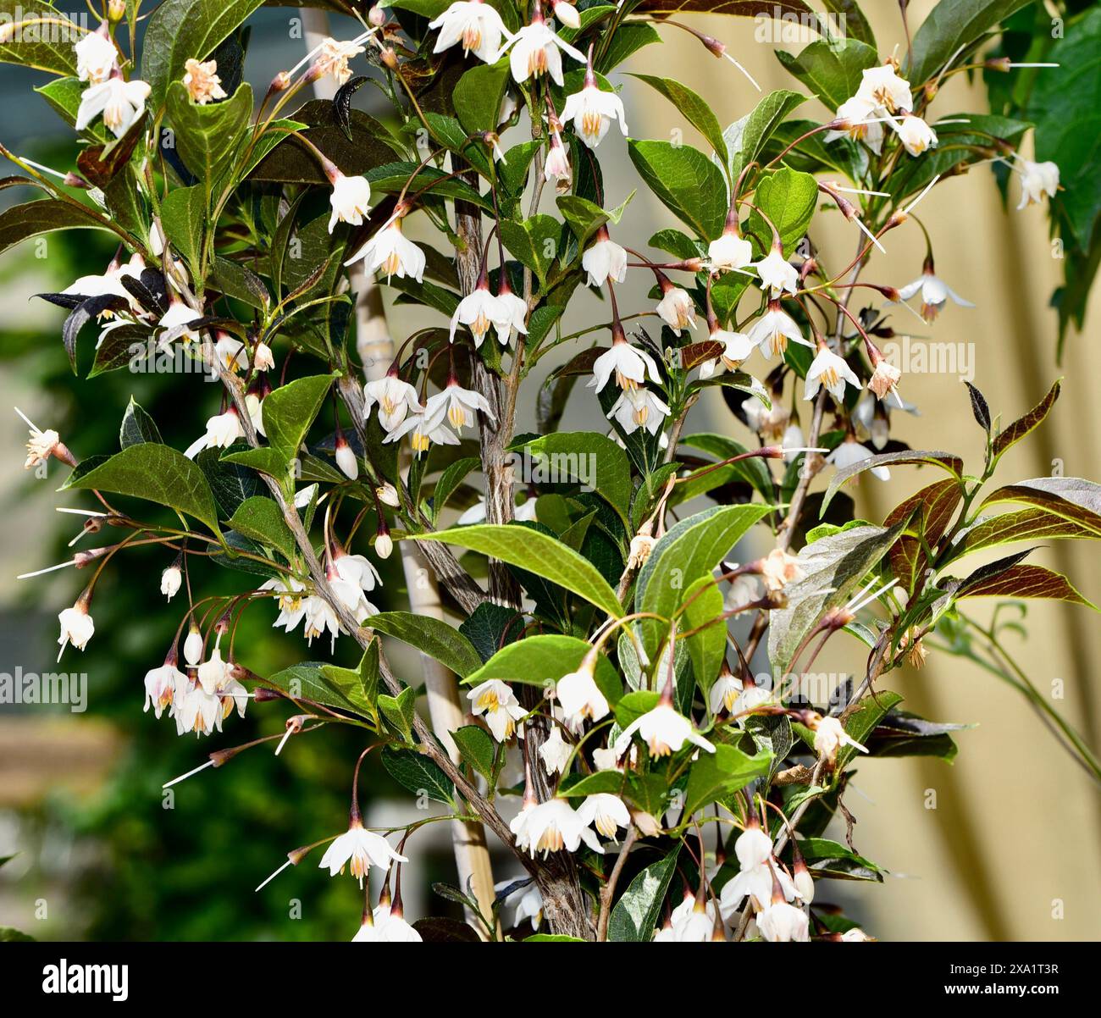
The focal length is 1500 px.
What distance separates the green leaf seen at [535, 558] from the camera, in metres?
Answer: approx. 0.391 metres
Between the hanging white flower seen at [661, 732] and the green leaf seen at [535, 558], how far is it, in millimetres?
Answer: approx. 55 millimetres
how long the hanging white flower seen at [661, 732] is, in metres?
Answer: approx. 0.024 metres
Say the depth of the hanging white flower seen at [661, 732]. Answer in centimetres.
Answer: approx. 38.3 centimetres
